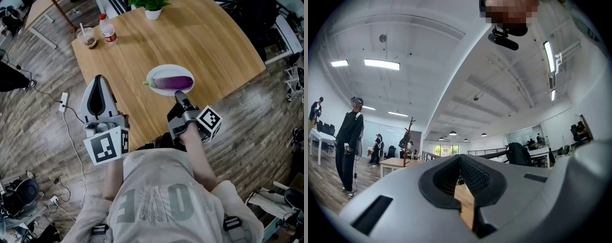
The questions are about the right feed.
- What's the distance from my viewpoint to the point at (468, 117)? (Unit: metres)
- The camera is 5.493 m from the point at (468, 117).
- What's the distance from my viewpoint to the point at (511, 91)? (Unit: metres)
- The camera is 2.975 m from the point at (511, 91).
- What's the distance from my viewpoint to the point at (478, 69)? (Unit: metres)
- The camera is 2.136 m from the point at (478, 69).
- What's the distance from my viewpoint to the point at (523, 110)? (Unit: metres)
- The camera is 4.609 m from the point at (523, 110).
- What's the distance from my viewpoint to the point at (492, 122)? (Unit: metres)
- The camera is 6.458 m from the point at (492, 122).
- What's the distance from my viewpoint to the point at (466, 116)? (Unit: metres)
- The camera is 5.389 m from the point at (466, 116).
